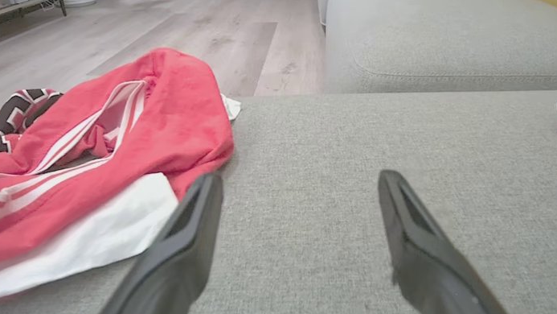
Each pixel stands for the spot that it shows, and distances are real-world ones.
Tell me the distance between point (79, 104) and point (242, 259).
9 inches
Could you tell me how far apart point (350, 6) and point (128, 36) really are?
61 inches
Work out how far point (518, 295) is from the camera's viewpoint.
7 inches
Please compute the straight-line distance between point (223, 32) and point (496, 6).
63 inches
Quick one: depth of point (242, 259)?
9 inches
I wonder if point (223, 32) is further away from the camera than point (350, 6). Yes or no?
yes
